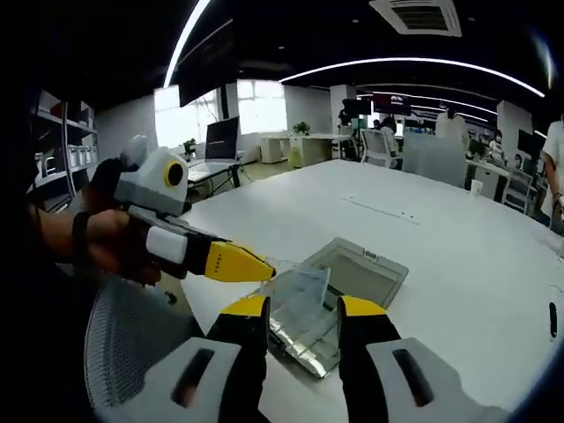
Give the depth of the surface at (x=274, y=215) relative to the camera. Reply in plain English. The z-distance from the camera to the surface at (x=274, y=215) is 581 mm.
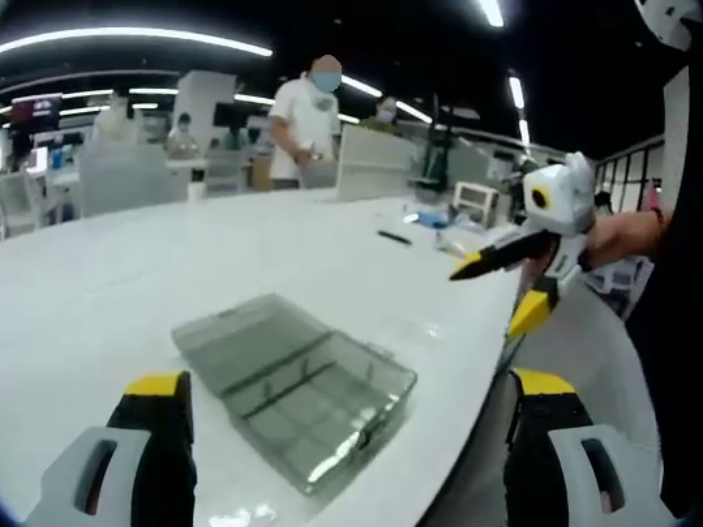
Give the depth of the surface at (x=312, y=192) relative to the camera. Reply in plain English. The z-distance from the camera to the surface at (x=312, y=192) is 1452 mm.
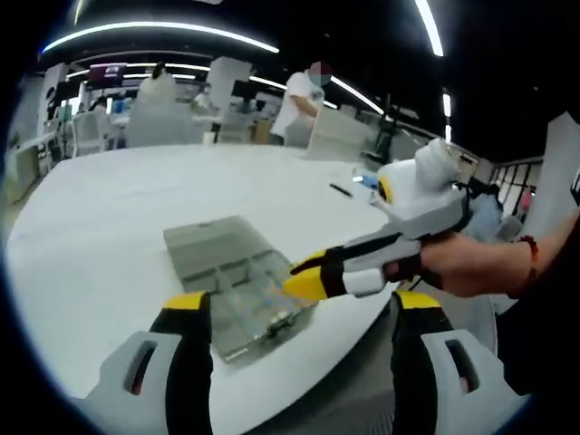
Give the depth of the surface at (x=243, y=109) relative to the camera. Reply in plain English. The z-distance from the camera to the surface at (x=243, y=109) is 3534 mm.
